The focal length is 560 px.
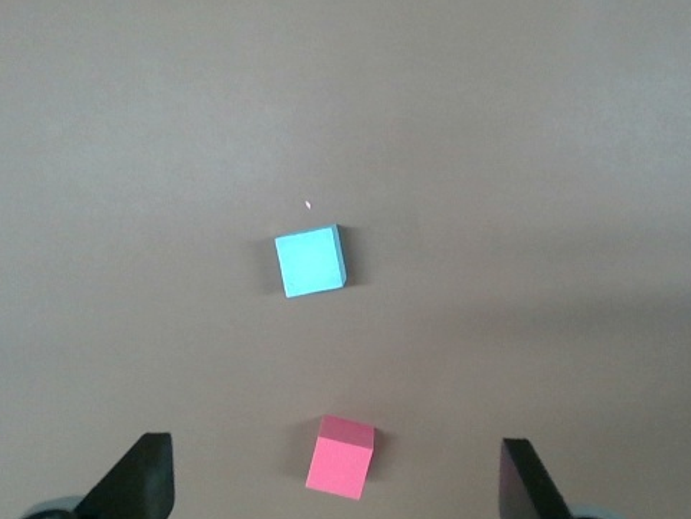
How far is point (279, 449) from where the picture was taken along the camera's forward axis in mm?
655

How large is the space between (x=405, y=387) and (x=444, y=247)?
16.6cm

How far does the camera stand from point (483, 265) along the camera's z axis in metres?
0.61

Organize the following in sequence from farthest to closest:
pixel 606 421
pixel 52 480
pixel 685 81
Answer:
pixel 52 480 → pixel 606 421 → pixel 685 81

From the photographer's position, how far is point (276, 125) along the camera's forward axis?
605 millimetres

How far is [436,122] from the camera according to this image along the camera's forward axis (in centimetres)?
59.6

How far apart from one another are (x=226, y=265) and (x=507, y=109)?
1.156 feet

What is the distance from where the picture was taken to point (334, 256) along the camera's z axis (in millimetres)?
563

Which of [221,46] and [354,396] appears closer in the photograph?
[221,46]

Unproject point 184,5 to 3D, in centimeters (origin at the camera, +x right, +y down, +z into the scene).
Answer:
(-17.0, -27.0, 59.4)

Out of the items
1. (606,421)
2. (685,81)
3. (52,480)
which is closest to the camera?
(685,81)

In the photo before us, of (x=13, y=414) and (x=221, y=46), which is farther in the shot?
(x=13, y=414)

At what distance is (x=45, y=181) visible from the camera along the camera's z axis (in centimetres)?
62.7

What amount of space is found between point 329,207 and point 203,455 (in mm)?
326

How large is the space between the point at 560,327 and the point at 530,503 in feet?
1.77

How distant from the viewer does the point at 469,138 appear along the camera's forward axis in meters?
0.60

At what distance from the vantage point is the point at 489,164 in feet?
1.97

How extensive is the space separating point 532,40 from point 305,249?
0.33 metres

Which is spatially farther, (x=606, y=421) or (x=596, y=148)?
(x=606, y=421)

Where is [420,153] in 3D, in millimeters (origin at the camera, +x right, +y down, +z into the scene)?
(82, -115, 601)

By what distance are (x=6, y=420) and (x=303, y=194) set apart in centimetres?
43.9

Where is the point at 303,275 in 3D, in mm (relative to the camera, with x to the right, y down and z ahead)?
(-41, 16, 568)

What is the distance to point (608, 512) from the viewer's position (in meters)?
0.65
